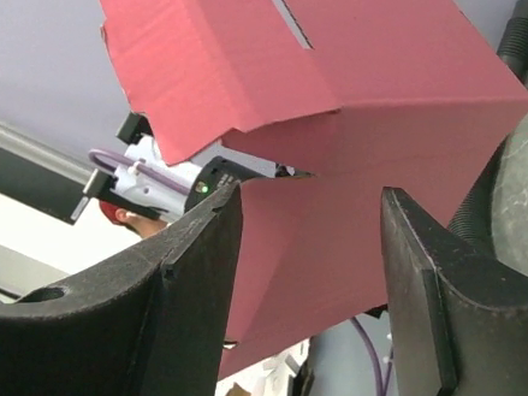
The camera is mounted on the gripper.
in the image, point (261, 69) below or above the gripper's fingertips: Above.
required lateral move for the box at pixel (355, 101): Right.
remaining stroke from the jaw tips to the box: 22 millimetres.
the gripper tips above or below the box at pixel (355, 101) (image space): Below.
